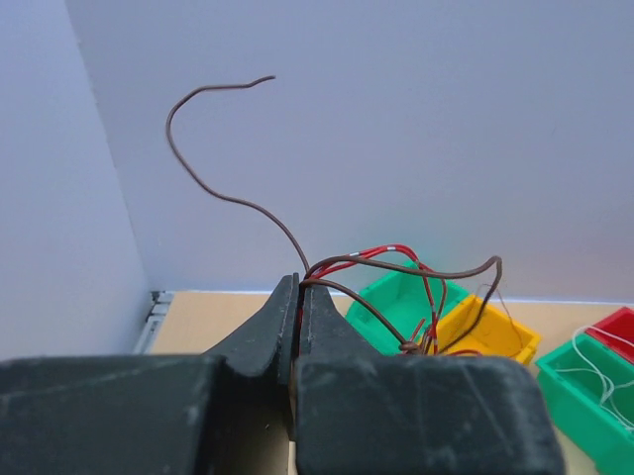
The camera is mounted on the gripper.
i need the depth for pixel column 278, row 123 552 millimeters
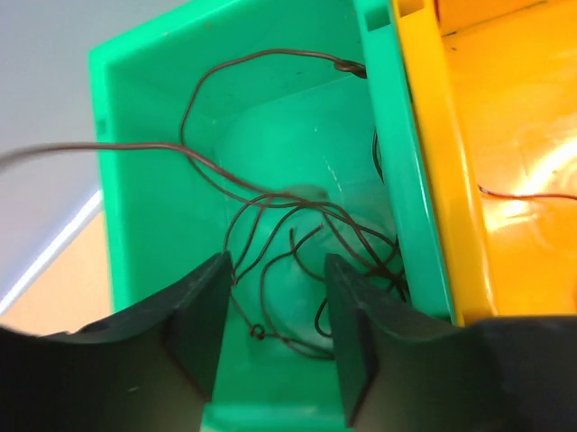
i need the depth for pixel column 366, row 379 72 millimeters
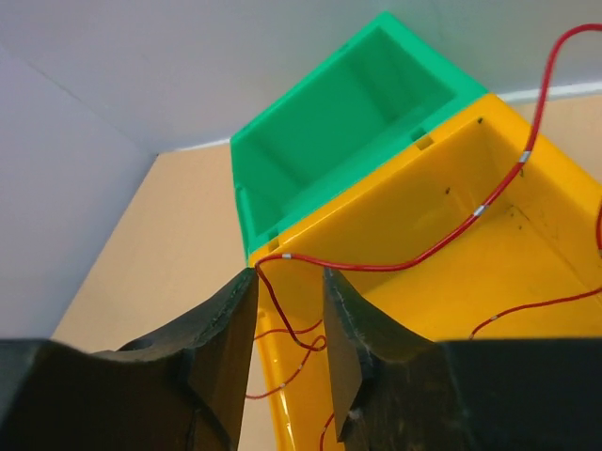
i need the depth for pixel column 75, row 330 441 millimeters
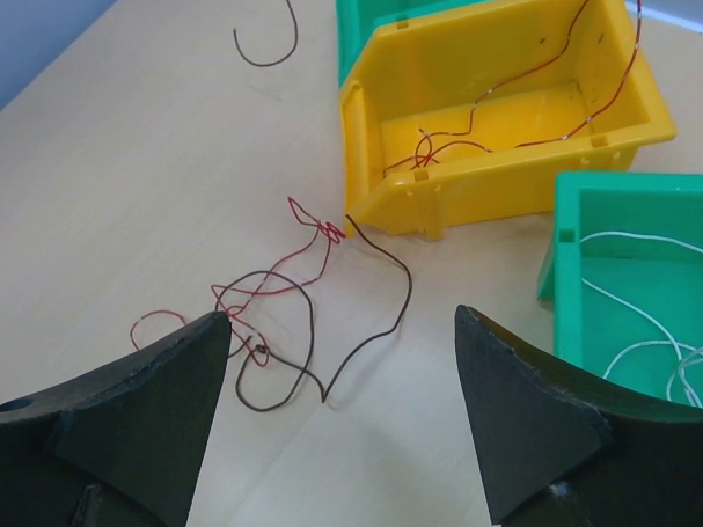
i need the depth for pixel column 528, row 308 273 millimeters
